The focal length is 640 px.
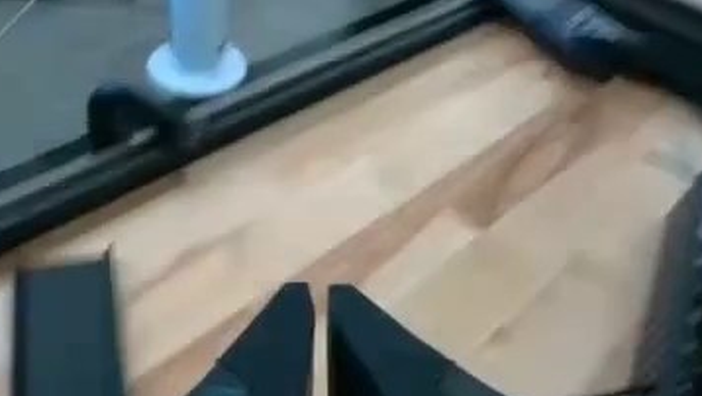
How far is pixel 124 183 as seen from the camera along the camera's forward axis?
36.2 cm

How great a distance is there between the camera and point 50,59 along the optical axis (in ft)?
5.904

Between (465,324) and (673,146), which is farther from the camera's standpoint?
(673,146)

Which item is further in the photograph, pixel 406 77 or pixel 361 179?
pixel 406 77

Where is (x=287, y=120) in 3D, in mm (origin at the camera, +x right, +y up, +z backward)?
(-46, 54, -446)

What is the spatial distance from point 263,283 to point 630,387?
194 mm

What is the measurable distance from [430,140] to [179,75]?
1.342 m

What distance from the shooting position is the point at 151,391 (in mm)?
288

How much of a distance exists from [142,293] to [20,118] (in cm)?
150.7

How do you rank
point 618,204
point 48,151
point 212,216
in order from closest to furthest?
point 212,216
point 618,204
point 48,151

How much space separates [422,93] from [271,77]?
11.8 centimetres

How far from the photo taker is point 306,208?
1.279ft

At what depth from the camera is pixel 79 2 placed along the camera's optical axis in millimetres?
2050

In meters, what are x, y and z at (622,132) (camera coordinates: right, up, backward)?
(0.199, 0.049, -0.505)

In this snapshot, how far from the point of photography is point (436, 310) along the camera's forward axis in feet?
1.159

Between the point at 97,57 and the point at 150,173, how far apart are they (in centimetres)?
166.1

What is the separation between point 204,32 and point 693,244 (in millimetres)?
1426

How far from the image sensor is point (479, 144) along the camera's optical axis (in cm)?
46.5

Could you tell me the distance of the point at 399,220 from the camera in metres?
0.397

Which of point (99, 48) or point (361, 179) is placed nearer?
point (361, 179)

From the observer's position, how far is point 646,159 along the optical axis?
1.593 feet

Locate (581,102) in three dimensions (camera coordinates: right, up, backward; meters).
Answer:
(0.177, 0.074, -0.525)

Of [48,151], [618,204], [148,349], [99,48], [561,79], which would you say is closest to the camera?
[148,349]
